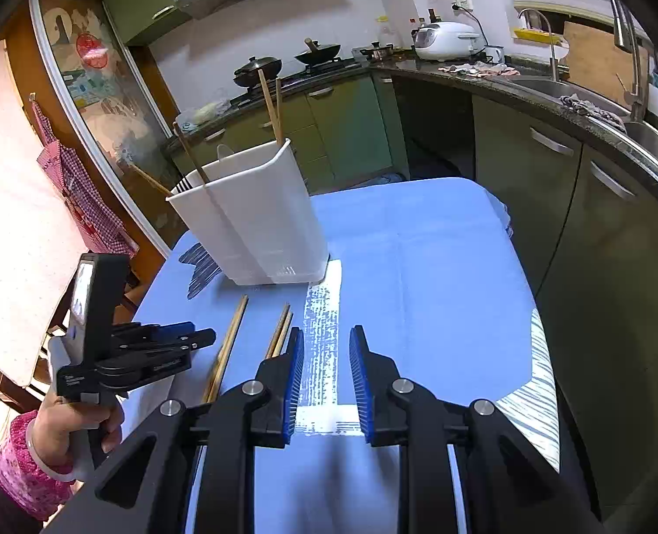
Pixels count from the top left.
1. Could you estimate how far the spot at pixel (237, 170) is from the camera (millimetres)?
274 mm
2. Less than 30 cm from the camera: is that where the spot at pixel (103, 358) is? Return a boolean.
true
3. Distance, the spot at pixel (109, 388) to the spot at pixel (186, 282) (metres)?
0.291 m
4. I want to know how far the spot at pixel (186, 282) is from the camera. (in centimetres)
40.6 cm
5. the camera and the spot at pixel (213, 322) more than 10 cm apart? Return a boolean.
true
